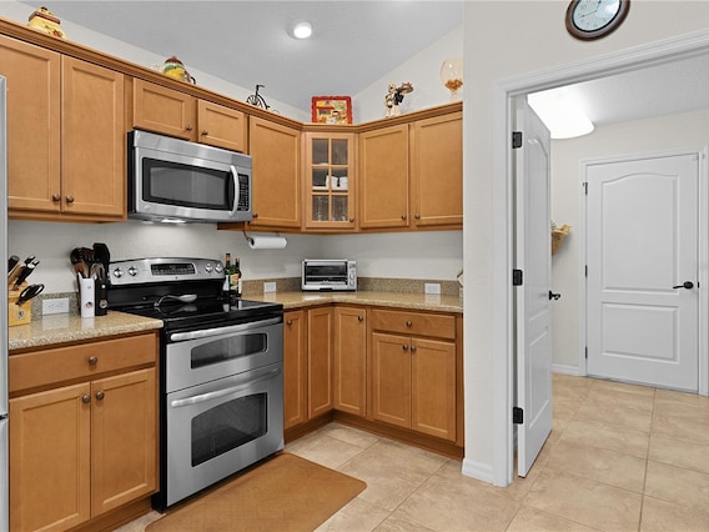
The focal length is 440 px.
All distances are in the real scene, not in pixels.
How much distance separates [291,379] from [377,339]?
62 cm

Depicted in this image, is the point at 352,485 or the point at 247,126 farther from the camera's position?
the point at 247,126

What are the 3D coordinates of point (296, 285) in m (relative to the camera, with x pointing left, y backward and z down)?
(0.50, -3.78, 0.17)

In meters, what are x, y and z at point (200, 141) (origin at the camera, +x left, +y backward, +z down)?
(0.94, -2.65, -0.75)

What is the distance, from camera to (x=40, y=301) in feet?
7.25

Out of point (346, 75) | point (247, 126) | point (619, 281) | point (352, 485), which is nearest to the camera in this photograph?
point (352, 485)

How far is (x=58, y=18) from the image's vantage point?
235 centimetres

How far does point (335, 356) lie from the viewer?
3.12 meters

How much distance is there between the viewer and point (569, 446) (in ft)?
9.51

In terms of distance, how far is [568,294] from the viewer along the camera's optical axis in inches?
181

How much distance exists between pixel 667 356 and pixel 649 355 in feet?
0.43

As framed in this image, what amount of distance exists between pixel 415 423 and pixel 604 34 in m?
2.29

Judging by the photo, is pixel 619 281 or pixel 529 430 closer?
pixel 529 430

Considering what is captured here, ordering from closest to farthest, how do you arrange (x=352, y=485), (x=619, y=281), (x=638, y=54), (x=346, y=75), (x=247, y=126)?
1. (x=638, y=54)
2. (x=352, y=485)
3. (x=247, y=126)
4. (x=346, y=75)
5. (x=619, y=281)

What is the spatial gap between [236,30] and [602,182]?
3.58 meters

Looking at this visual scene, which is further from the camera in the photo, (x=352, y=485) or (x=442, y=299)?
(x=442, y=299)

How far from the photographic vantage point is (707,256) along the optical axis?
12.8ft

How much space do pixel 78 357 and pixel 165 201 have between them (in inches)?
38.8

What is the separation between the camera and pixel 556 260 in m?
4.66

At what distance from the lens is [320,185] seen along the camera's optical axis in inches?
136

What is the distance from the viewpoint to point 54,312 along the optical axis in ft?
7.42

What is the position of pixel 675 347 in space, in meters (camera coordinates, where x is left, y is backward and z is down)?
(-2.88, -4.07, 0.73)

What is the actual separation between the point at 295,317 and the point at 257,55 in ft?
6.23
